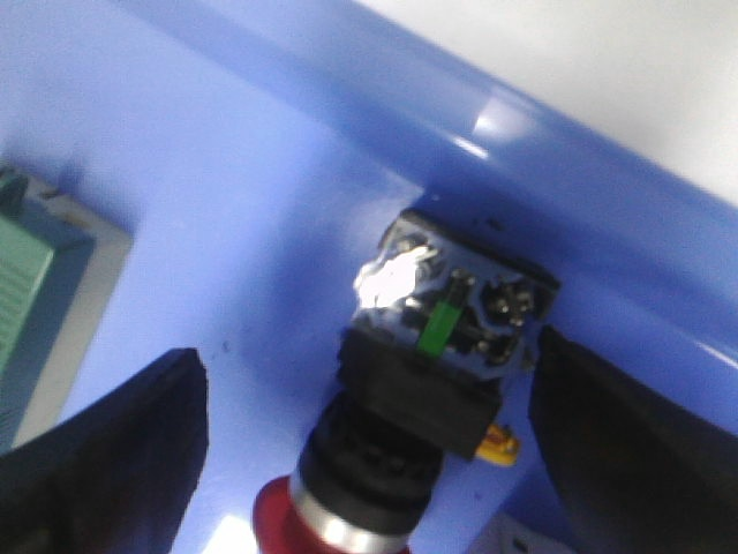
Prompt: In three-dimensional space, how far apart are pixel (520, 402) and pixel (38, 278), in cm?
Response: 10.4 cm.

Prompt: In three-dimensional space, how far apart are pixel (564, 387) and pixel (496, 73), in cm?
Response: 6.5 cm.

Prompt: In three-dimensional space, how far apart are pixel (718, 298) and pixel (163, 464), in cm?
Response: 9.6 cm.

Prompt: Compare pixel (496, 73) with pixel (163, 464): which one is closer to the camera?
Response: Pixel (163, 464).

Prompt: Which lies at a shorter distance from the camera: pixel (718, 298) or pixel (520, 402)?
Response: Pixel (718, 298).

Prompt: What's the depth of pixel (564, 387) in this frame, in cm?
Response: 10.2 cm.

Prompt: Can you tell how far pixel (390, 487) is from the camera, in cm?
Response: 10.6 cm.

Prompt: For this image, determine the depth of pixel (38, 278). Measure in cm.
Response: 11.2 cm.

